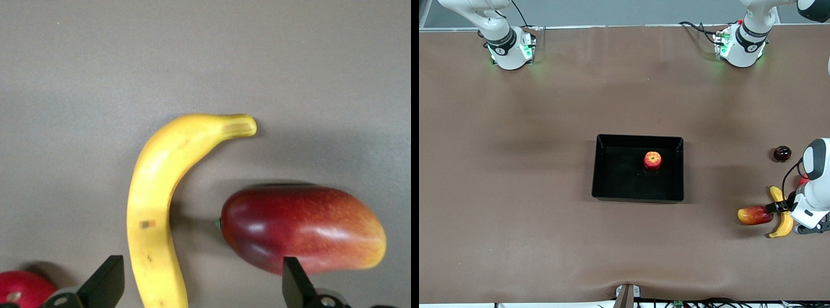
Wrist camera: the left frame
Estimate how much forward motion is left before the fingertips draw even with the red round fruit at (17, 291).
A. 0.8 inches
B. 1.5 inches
B. 1.5 inches
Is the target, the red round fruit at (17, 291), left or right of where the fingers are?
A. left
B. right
A. left
